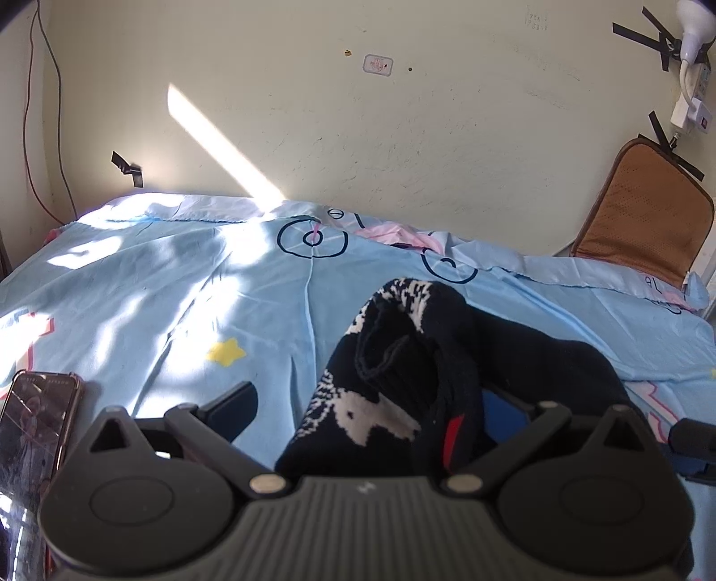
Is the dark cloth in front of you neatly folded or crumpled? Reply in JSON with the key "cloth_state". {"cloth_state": "crumpled"}
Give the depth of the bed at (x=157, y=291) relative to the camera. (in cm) 25 cm.
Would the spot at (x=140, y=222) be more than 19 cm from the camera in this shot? Yep.
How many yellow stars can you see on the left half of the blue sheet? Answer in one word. One
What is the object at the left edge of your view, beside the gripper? It is a smartphone with a dark, reflective screen.
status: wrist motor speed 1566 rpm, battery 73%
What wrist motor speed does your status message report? 1566 rpm
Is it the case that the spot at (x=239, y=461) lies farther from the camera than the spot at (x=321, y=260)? Nope.
